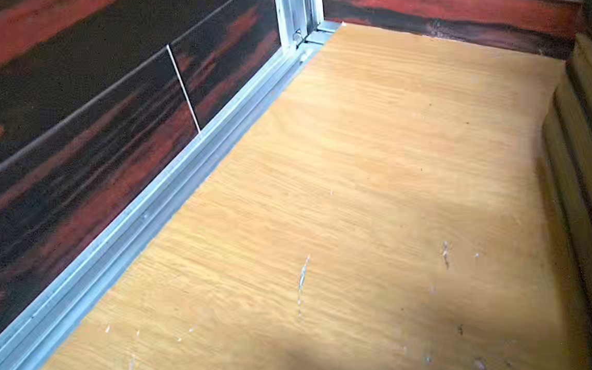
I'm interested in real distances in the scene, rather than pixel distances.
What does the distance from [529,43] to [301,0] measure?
0.812 feet

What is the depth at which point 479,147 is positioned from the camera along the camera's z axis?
9.63 inches

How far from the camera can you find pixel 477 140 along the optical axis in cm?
24.9

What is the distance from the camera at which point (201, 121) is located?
0.34 metres

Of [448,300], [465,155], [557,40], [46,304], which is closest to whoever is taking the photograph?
[448,300]

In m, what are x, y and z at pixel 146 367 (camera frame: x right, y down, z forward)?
(-0.069, 0.081, 0.168)

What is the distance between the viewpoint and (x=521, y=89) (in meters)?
0.29

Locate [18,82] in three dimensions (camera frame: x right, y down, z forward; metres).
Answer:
(-0.145, -0.050, 0.214)

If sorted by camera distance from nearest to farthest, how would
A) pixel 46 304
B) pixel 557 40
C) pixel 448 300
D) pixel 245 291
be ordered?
pixel 448 300 < pixel 245 291 < pixel 46 304 < pixel 557 40

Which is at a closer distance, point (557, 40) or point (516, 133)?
point (516, 133)

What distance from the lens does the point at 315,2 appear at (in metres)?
0.42

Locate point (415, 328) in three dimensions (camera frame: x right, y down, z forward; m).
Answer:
(0.060, 0.067, 0.161)

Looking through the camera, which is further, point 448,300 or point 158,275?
point 158,275

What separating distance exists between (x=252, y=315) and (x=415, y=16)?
13.83 inches

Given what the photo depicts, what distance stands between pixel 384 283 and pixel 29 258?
0.701 ft

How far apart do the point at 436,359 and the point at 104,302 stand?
0.578 ft

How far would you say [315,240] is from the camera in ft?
0.67

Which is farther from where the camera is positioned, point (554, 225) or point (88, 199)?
point (88, 199)

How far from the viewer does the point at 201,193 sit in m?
0.25

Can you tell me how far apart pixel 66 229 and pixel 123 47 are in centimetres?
12.0

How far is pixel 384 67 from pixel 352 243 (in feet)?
0.65

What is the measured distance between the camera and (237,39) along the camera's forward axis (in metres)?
0.36

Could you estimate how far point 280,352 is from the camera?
0.16 m
